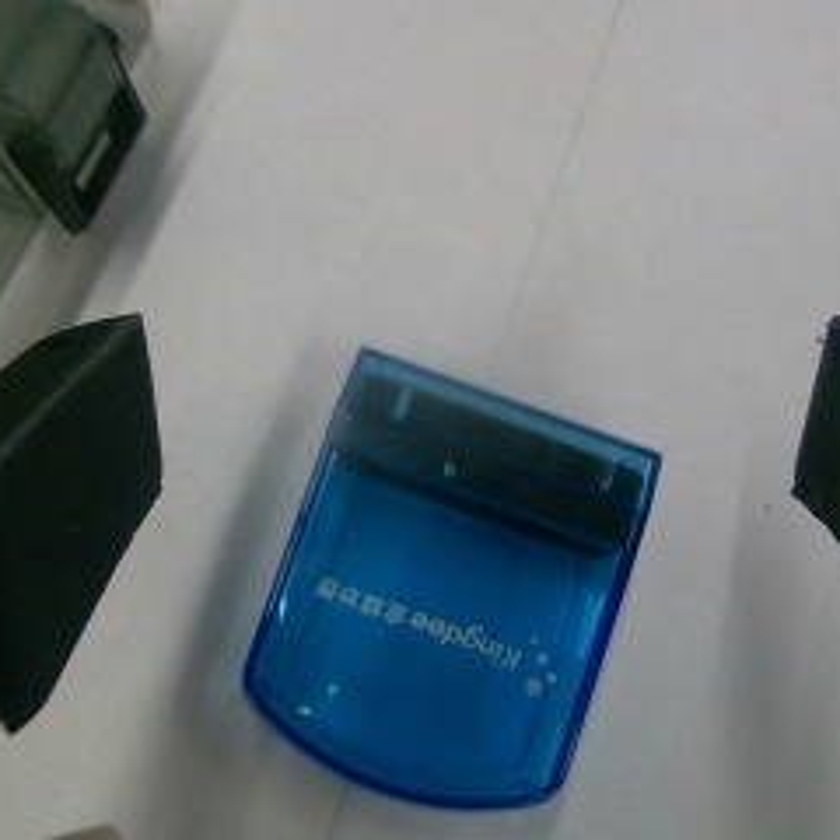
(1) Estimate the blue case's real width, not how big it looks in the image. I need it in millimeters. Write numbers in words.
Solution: Forty-nine millimetres
